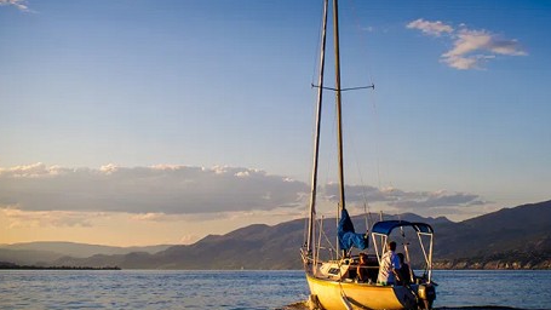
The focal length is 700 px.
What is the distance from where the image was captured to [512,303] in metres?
65.0

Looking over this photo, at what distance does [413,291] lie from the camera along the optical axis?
3996 centimetres

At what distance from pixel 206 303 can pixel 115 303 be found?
28.6 feet

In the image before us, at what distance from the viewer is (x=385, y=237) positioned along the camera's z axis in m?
41.9

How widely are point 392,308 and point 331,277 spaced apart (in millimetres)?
6253

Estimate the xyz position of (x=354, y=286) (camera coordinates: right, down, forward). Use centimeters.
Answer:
(467, 779, 4130)

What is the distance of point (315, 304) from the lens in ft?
157

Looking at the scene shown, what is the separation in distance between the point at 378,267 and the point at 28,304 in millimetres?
35582

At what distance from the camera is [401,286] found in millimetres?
39284

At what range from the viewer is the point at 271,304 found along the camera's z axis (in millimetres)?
67533

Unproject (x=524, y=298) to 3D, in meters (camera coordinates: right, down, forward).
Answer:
(26.52, 15.28, 73.20)

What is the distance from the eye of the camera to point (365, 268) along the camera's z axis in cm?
4297

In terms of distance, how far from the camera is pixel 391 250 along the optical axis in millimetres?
39912

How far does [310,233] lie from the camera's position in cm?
5213

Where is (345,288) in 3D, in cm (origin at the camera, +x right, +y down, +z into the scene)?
(425, 808, 4211)
